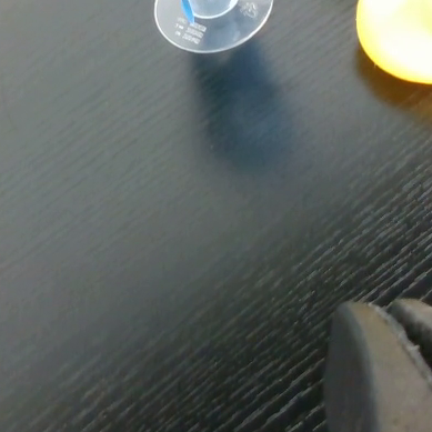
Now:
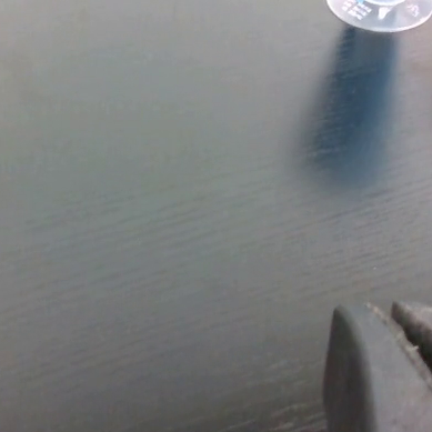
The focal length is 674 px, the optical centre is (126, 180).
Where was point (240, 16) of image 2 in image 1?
[74, 78]
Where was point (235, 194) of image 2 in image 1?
[124, 330]
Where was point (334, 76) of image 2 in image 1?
[188, 132]
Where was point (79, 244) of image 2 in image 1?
out of view
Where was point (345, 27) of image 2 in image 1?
[190, 54]
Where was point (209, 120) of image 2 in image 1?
[75, 236]
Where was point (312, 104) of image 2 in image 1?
[174, 180]
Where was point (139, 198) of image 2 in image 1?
[29, 367]
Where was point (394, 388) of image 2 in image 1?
on the gripper
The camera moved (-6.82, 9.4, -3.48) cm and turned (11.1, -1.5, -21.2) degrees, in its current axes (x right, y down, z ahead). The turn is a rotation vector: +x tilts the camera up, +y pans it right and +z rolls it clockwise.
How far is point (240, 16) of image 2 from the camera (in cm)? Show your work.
In image 1: (74, 78)
Lens distortion: small
Without the rotation = (74, 78) rotated by (-11.1, 1.5, 21.2) degrees = (108, 198)
Parallax in y = 198 - 16 = 182 px
Pixels from centre = 198 - 180 = 18 px
Depth = (focal length · move down - pixels from centre · move ahead) / parallax = (674 · 9.4 - 18 · (-3.48)) / 182 = (6335.6 - (-62.64)) / 182 = 6398.24 / 182 = 35.2 cm
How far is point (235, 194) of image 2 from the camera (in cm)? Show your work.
In image 1: (124, 330)
Lens distortion: small
Without the rotation = (124, 330) rotated by (-11.1, 1.5, 21.2) degrees = (59, 463)
Parallax in y = 463 - 194 = 269 px
Pixels from centre = 463 - 180 = 283 px
Depth = (focal length · move down - pixels from centre · move ahead) / parallax = (674 · 9.4 - 283 · (-3.48)) / 269 = (6335.6 - (-984.84)) / 269 = 7320.44 / 269 = 27.2 cm
